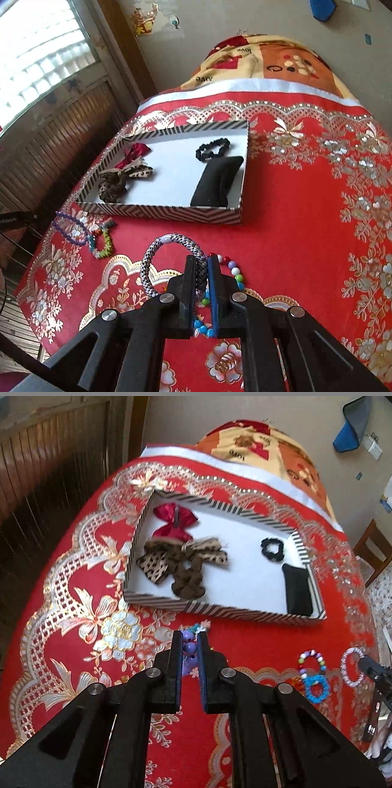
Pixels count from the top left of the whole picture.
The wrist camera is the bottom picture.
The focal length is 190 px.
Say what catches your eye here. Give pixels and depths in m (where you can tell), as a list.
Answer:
- striped box (221,609): 0.227 m
- wooden chair (375,551)
- red bow (174,521): 0.295 m
- purple bead bracelet (189,646)
- black cushion (298,589): 0.286 m
- black scrunchie (273,549): 0.363 m

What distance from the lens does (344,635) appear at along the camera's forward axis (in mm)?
316

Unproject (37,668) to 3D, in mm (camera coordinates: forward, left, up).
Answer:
(155, 197, -97)

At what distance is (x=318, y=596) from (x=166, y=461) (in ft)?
1.506

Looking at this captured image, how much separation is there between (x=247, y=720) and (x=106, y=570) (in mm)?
254

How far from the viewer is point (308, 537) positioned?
442mm

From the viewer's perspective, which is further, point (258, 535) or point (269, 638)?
point (258, 535)

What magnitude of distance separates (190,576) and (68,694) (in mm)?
219

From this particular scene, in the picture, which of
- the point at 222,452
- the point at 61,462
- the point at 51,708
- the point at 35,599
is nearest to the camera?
the point at 51,708

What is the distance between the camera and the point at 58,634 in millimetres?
184

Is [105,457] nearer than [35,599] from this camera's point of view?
No

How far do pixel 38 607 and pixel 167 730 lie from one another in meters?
0.233

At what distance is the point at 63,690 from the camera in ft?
0.512

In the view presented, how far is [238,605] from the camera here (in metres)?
0.273

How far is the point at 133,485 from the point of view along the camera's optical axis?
1.161 ft

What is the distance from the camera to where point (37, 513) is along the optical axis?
0.267m

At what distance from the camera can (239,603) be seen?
0.275 m

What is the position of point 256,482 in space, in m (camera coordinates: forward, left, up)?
(0.417, -0.163, 0.292)
